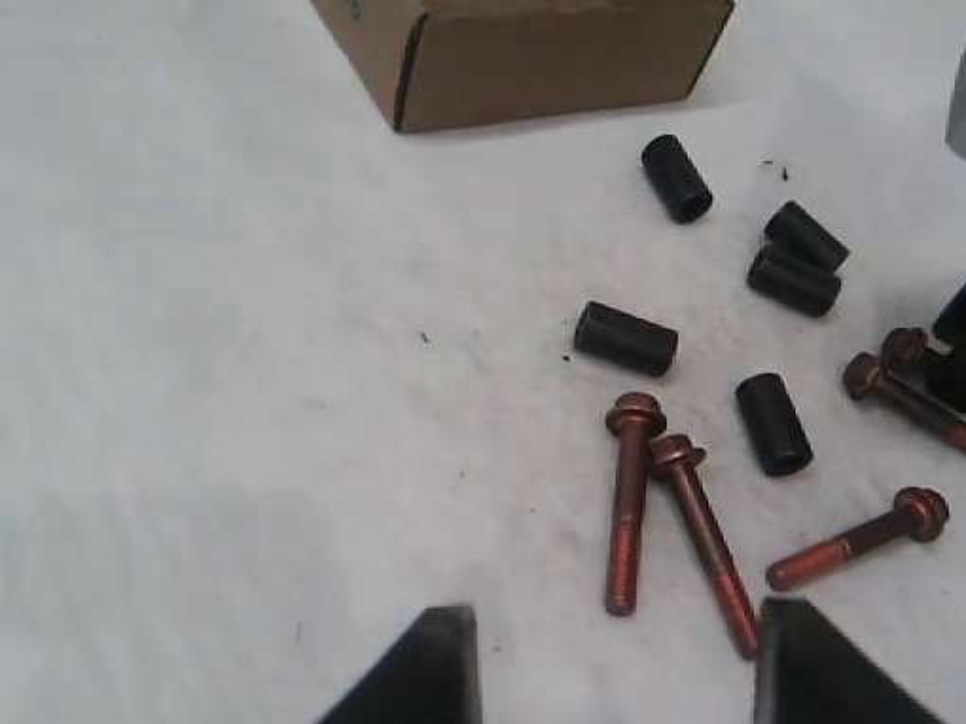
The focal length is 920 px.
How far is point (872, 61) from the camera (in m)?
0.519
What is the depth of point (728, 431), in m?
0.335
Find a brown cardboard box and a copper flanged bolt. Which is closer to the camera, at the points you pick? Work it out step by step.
Brown cardboard box: at (440, 65), depth ≈ 34.0 cm
Copper flanged bolt: at (637, 417), depth ≈ 30.8 cm
Compare the depths: 30.8 < 34.0
Closer: copper flanged bolt
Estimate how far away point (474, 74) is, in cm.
35.3
